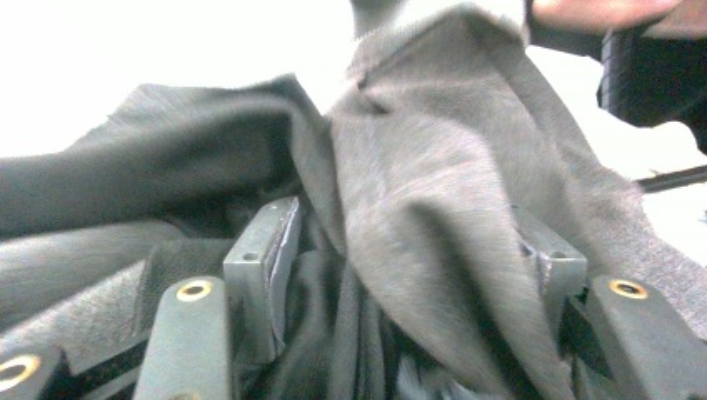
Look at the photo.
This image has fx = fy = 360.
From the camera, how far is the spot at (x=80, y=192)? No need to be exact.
9 centimeters
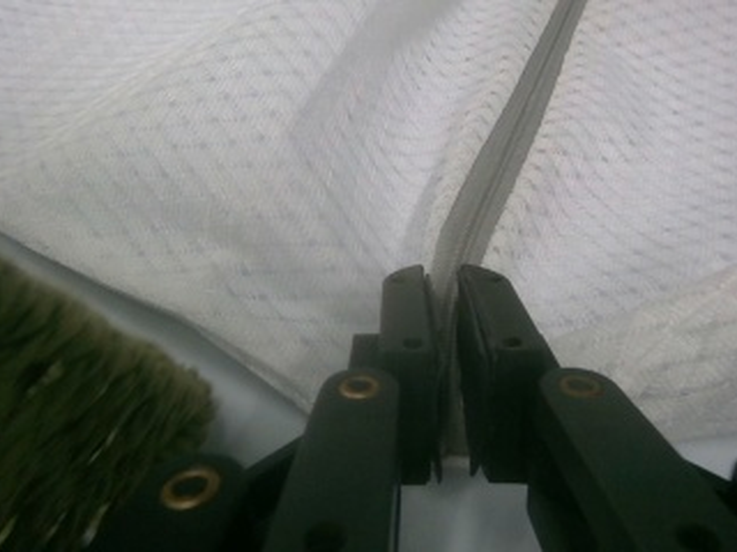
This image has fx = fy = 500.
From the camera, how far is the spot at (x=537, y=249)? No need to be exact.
12 centimeters
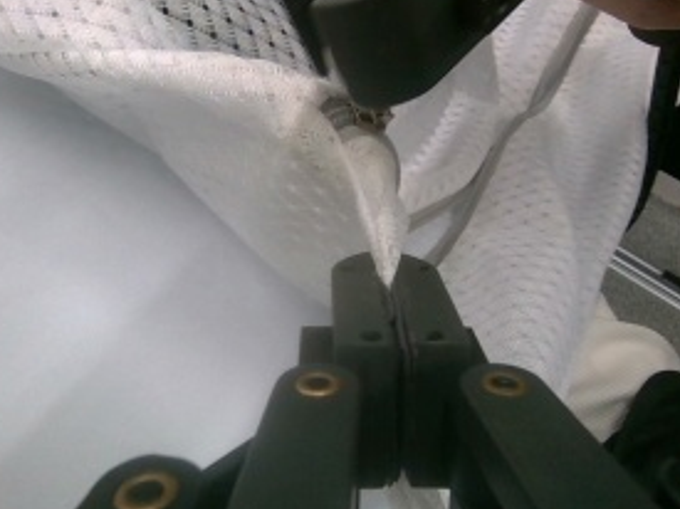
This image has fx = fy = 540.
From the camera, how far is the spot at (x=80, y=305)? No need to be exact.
15 centimeters
